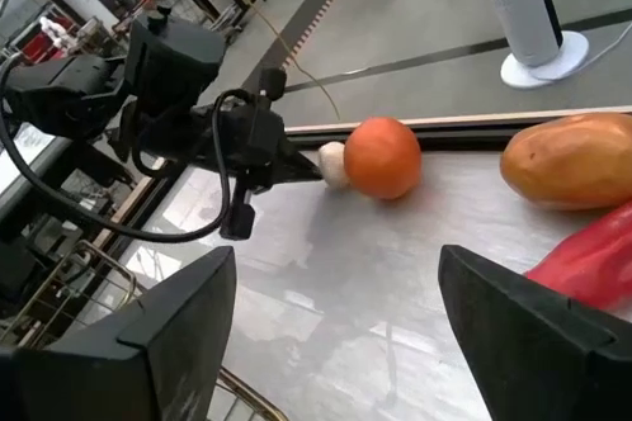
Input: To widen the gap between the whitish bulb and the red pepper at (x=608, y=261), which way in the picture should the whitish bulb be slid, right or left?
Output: left
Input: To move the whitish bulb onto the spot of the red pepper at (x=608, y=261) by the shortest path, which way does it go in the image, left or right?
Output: right
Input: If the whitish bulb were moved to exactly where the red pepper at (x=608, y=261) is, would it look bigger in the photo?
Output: yes
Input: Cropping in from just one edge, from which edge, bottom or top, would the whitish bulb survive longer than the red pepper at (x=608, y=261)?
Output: bottom
